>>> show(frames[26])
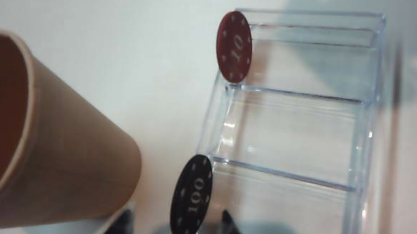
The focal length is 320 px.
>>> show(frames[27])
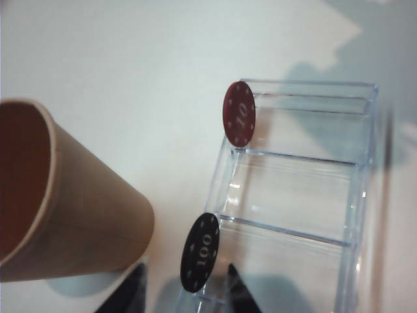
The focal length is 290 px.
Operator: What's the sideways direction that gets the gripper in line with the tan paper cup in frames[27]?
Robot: left
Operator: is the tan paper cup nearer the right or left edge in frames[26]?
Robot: left
